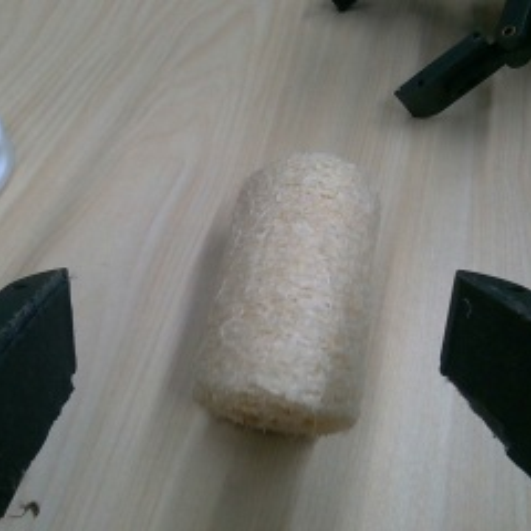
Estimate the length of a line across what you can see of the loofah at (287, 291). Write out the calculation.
Actual span ≈ 4.5 cm
Edges: (217, 285), (371, 299)
Apparent span = √((371 − 217)² + (299 − 285)²) = 155 px
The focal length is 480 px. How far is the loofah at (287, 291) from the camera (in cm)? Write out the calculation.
Depth = focal length × actual span / apparent span = 480 × 4.5 / 155 = 13.9 cm
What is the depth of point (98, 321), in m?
0.17
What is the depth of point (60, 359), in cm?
8.9
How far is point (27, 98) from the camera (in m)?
0.24
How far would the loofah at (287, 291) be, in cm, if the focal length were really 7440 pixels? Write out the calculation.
Depth = focal length × actual span / apparent span = 7440 × 4.5 / 155 = 216.0 cm
